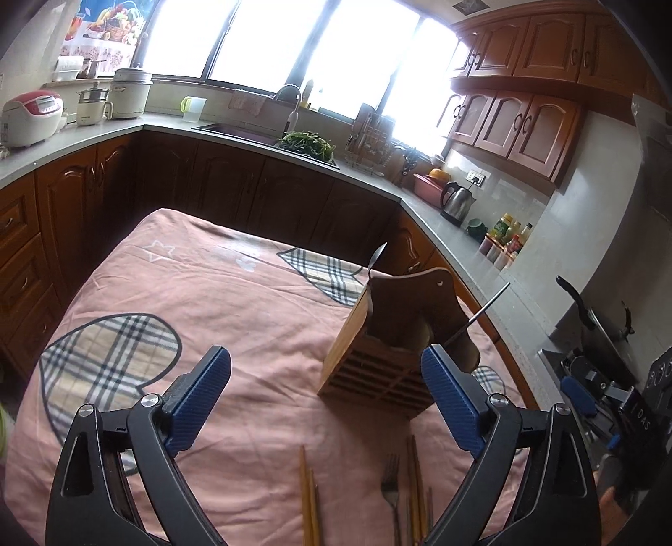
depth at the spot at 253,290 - 39.2 centimetres
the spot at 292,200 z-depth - 125.5 centimetres
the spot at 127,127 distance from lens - 79.0 centimetres
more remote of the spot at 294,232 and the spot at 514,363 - the spot at 294,232
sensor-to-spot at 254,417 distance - 23.6 centimetres
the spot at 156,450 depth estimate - 4.6 centimetres
